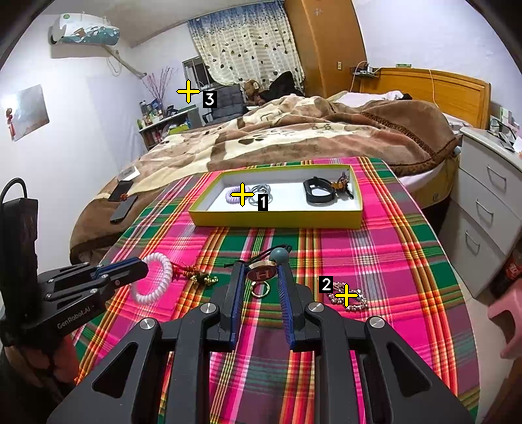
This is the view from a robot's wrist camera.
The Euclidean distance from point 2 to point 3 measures 296.7 centimeters.
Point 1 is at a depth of 40.5 centimeters.
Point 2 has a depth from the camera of 18.9 centimeters.
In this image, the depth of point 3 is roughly 225.0 centimeters.
